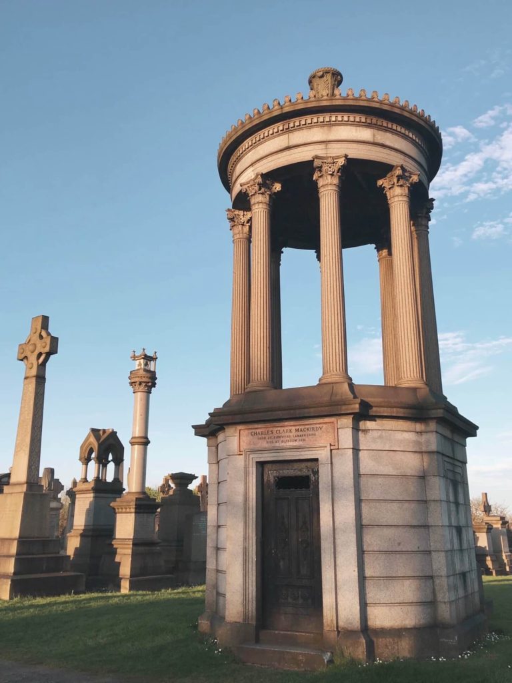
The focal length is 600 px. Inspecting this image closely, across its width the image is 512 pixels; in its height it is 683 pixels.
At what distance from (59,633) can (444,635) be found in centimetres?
787

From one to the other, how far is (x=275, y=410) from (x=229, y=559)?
123 inches

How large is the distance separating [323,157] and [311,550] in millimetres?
8671

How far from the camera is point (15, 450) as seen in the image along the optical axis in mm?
20016

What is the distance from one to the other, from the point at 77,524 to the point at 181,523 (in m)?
4.49

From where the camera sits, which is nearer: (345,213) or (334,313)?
(334,313)

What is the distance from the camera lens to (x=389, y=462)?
38.0 feet

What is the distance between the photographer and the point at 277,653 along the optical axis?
34.4 feet

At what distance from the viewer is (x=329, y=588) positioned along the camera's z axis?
1080 centimetres

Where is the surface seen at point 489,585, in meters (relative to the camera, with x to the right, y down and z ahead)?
(9.25, 9.70, 23.66)

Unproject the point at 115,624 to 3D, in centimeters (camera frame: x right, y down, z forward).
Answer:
(-314, 630, 1327)

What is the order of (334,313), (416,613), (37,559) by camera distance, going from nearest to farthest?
(416,613) < (334,313) < (37,559)

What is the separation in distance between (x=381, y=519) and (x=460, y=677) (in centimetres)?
295

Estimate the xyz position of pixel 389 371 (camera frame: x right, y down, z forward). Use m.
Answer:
(3.71, 0.83, 16.64)

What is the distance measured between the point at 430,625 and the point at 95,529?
1760 cm

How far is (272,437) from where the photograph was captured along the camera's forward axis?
12.1 m

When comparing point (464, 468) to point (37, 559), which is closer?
point (464, 468)

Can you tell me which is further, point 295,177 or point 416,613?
point 295,177

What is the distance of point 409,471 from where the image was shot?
38.3ft

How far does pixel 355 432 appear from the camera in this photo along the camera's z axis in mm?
11461

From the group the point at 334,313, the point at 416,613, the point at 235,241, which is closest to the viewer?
the point at 416,613

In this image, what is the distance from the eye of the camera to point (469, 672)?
9109 millimetres

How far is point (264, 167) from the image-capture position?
1464cm
